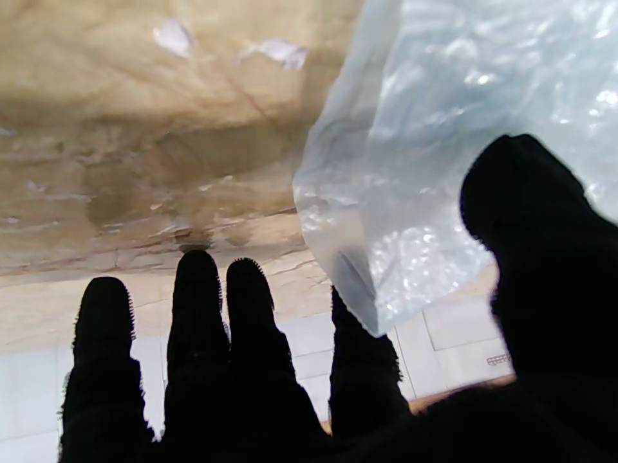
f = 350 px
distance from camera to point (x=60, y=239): 11.7 centimetres.
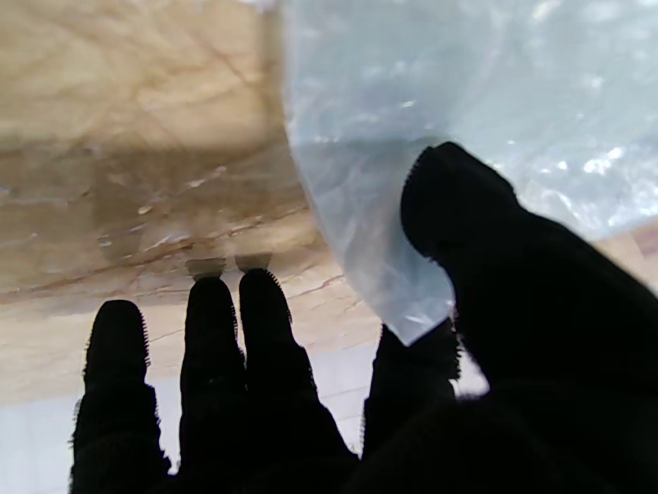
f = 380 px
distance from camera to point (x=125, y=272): 13.4 centimetres.
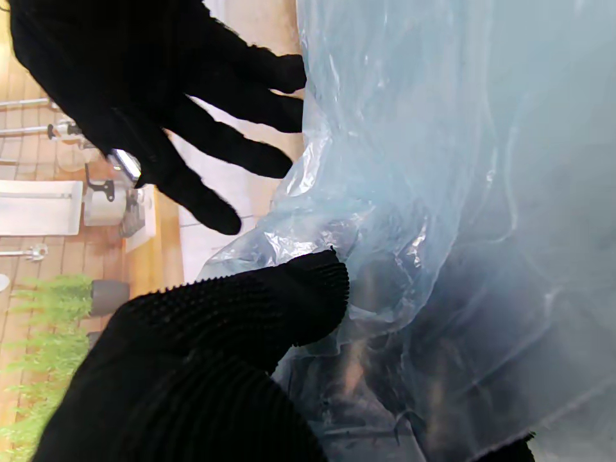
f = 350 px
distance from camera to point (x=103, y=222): 56.0 centimetres.
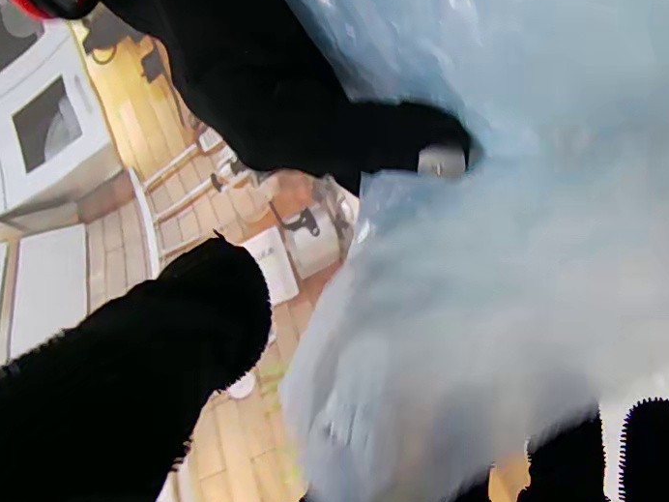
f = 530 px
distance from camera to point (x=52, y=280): 79.1 centimetres.
